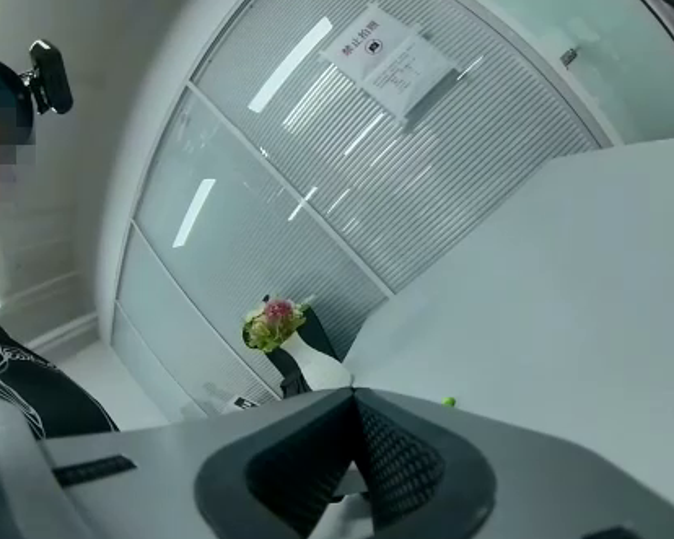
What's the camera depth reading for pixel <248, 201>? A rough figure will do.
122 cm
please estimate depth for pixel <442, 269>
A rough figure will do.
82 cm
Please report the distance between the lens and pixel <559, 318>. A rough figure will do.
23 cm
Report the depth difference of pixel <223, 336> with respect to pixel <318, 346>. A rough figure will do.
47 cm
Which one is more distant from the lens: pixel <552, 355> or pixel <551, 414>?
Pixel <552, 355>
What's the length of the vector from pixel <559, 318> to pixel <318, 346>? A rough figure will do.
101 cm
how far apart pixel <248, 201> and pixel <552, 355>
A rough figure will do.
130 cm
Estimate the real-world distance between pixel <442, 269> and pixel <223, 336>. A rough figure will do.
145 cm
